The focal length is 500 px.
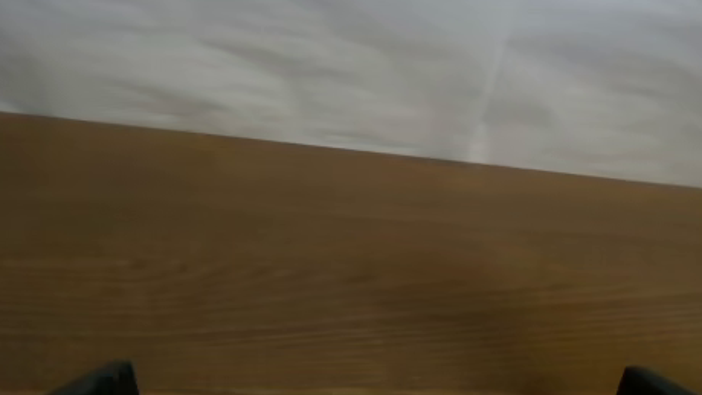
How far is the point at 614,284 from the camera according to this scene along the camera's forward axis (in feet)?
1.52

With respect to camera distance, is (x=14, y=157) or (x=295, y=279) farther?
(x=14, y=157)

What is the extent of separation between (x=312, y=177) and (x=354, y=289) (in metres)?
0.19

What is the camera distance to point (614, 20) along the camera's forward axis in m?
0.59

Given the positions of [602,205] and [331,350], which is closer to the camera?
[331,350]

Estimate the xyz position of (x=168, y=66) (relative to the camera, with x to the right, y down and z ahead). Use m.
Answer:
(-0.207, -0.149, 0.576)

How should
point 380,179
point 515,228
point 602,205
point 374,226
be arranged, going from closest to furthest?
point 374,226, point 515,228, point 380,179, point 602,205

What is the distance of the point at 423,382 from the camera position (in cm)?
32.5

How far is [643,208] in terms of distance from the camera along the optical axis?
62.8cm

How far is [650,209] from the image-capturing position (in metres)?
0.63

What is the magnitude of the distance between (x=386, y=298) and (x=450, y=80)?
32.7cm

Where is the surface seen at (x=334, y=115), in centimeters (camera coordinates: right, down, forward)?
(-1.9, -10.2, 62.2)

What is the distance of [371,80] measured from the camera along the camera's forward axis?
0.60 meters

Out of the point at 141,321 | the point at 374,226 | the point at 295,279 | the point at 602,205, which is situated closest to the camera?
the point at 141,321

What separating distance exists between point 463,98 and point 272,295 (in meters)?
0.38

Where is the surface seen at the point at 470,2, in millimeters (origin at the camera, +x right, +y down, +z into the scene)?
(138, -224, 569)

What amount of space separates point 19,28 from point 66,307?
364 millimetres

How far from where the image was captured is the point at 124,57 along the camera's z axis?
0.57m

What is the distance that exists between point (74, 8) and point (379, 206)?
1.264 ft

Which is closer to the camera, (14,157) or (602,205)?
(14,157)

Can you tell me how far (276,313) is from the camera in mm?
363

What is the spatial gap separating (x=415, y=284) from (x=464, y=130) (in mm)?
296

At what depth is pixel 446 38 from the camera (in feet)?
1.93
